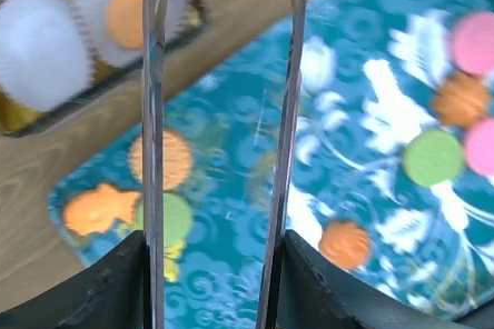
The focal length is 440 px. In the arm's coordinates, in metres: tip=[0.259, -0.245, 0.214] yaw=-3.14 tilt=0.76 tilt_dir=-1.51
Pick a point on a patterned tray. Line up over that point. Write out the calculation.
Patterned tray: pixel (381, 175)
Spot straight below the gripper: (230, 178)
Offset right in the picture ≈ 0.118 m
Offset up in the picture ≈ 0.002 m
Picture right, in the arm's axes = (cos(yaw), sin(yaw)) = (cos(-3.14), sin(-3.14)) = (-1.000, -0.002)
Picture up, in the arm's axes = (-sin(yaw), cos(yaw)) = (0.002, -1.000)
Move = offset right × picture right + offset up × picture up = 0.118 × (-1.000, -0.002) + 0.002 × (0.002, -1.000) = (-0.118, -0.002) m
Target = tip + move = (0.259, -0.245) + (-0.118, -0.002) = (0.141, -0.247) m
Length of the move = √((-0.118)² + (-0.002)²) = 0.118 m
Lined up already (within 0.02 m)? 0.118 ≥ 0.02, so no
